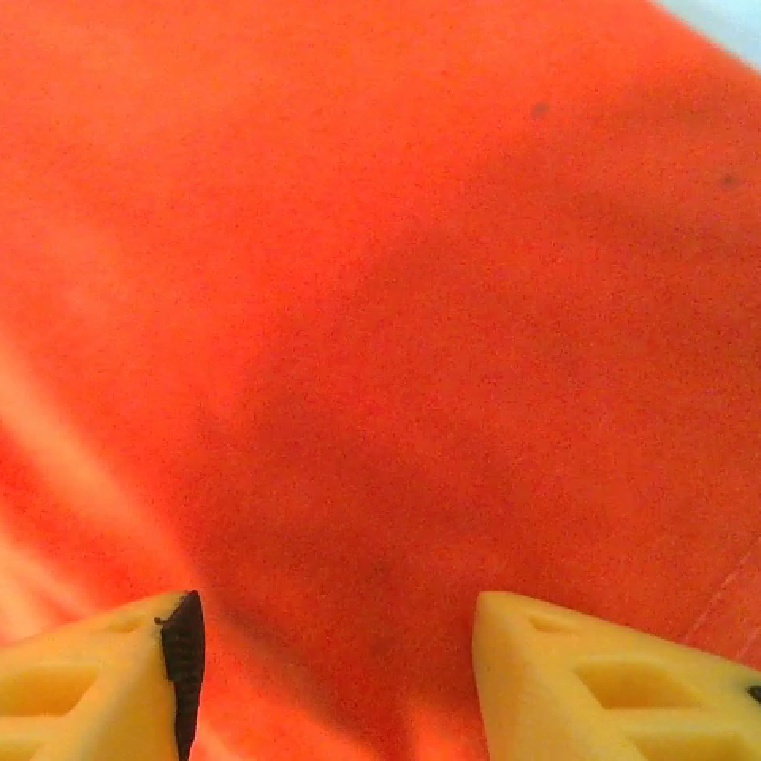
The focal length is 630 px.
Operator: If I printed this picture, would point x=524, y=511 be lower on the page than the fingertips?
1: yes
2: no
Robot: 2
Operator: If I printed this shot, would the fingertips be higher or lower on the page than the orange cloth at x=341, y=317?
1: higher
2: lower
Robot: 2
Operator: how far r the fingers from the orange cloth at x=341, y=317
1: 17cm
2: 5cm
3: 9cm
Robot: 2
